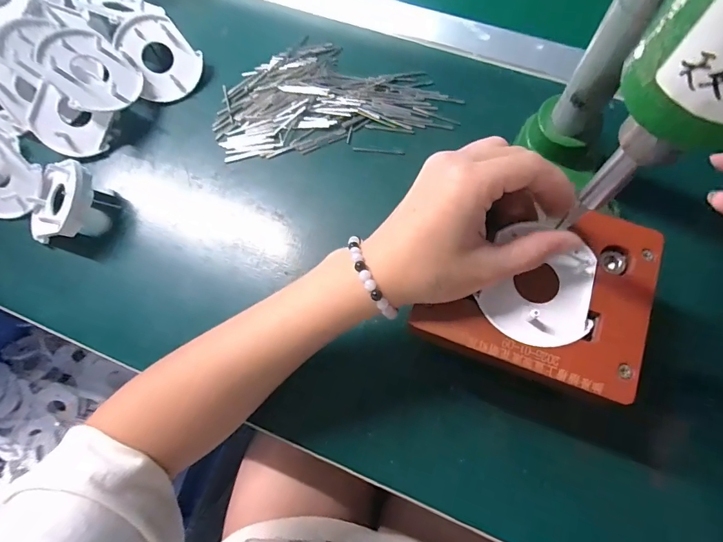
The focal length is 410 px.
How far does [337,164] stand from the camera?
0.334 m

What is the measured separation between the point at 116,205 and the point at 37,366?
0.510 metres

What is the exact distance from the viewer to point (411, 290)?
0.660ft

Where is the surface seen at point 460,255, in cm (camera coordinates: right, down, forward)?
(4.8, -0.8, 19.4)

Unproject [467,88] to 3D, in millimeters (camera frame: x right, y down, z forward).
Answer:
(90, -156, 341)

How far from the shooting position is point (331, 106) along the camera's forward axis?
0.347 meters

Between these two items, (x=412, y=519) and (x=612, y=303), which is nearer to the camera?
(x=612, y=303)

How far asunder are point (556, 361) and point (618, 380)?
3.1 cm

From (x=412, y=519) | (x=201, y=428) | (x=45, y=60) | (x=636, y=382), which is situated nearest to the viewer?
(x=636, y=382)

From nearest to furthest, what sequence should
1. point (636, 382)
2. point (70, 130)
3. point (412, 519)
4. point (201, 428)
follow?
point (636, 382), point (201, 428), point (70, 130), point (412, 519)

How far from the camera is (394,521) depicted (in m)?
0.475

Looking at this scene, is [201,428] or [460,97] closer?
[201,428]

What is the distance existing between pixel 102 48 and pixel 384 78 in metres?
0.234

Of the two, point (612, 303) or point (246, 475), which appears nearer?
point (612, 303)

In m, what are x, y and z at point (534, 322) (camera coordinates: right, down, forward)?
(0.094, 0.028, 0.219)

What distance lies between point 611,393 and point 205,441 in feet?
0.746

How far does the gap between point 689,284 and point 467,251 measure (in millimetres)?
182

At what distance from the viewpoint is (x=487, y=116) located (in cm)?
33.0

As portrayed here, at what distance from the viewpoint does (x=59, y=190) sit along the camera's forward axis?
323 mm

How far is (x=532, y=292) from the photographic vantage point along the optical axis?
225 millimetres

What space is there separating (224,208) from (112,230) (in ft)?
0.329

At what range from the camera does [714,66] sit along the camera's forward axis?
89mm

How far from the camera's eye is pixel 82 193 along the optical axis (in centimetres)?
30.4
